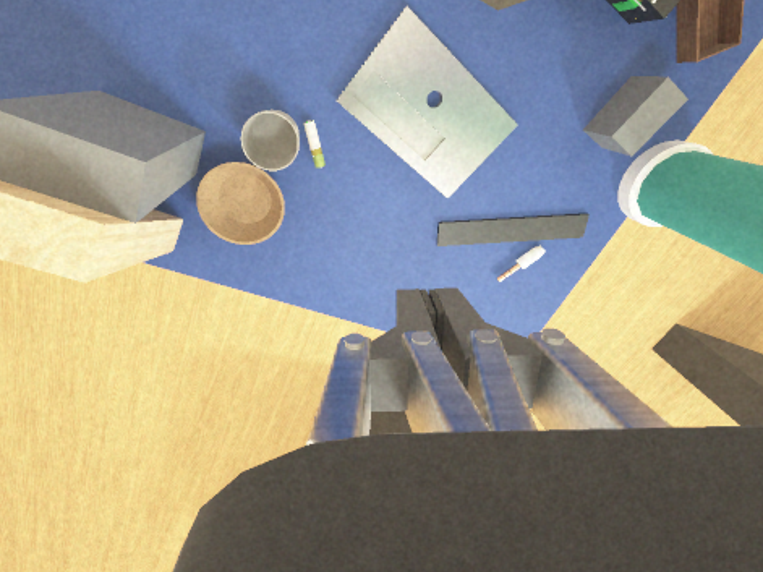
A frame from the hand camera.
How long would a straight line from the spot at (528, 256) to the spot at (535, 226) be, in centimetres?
4 cm.
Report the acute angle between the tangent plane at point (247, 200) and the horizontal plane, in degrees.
0 deg.
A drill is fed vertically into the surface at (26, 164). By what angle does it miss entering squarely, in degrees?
0 deg.
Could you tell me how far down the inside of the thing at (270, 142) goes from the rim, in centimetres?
4 cm.
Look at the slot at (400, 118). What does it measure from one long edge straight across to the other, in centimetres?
3 cm.
